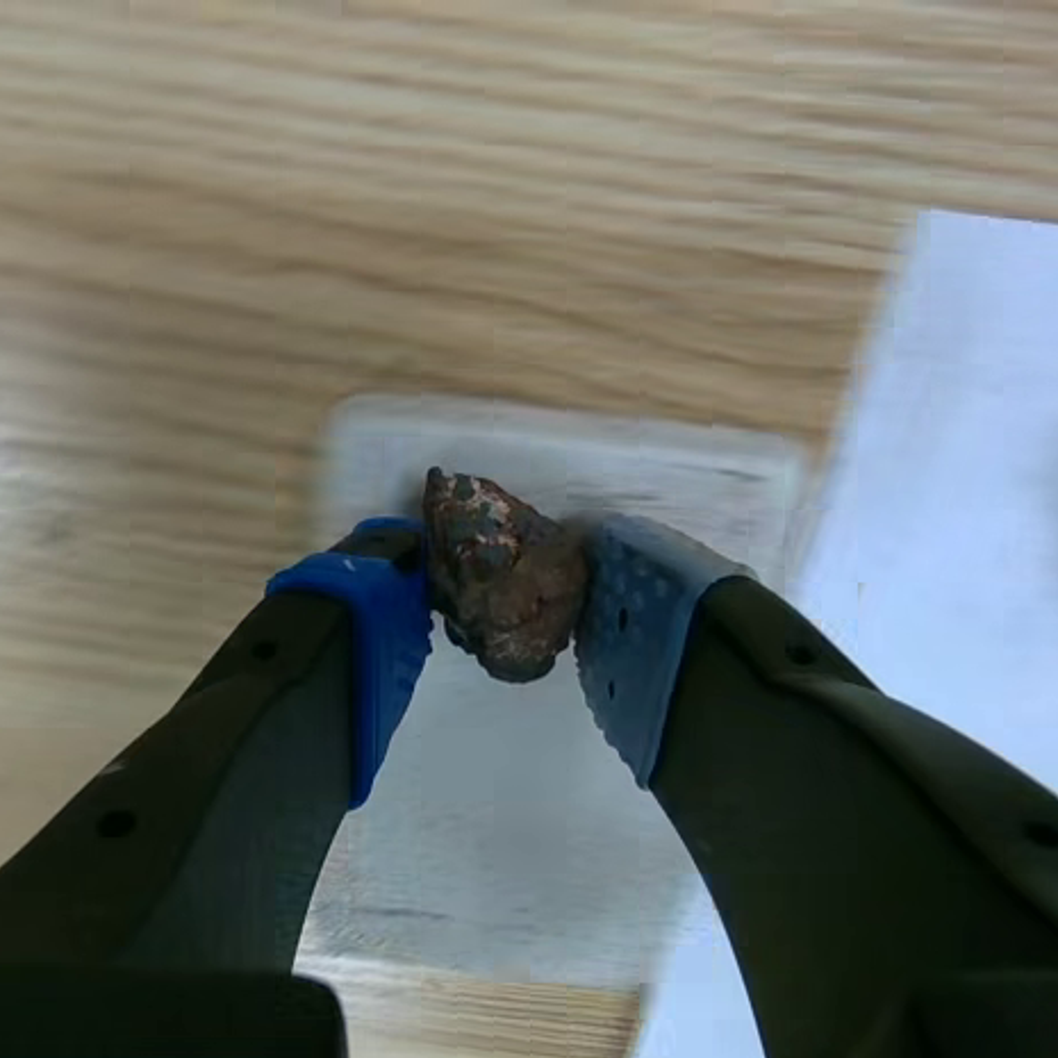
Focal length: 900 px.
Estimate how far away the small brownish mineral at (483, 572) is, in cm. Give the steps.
Physical size ≈ 2.5 cm
Opposite edges: (427, 537), (572, 628)
Size in pixels = √((572 - 427)² + (628 - 537)²) = 171 px
Depth = focal length · physical size / size in pixels = 900 · 2.5 / 171 = 13.2 cm
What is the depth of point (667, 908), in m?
0.15
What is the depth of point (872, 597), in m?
0.13
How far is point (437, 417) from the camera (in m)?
0.12
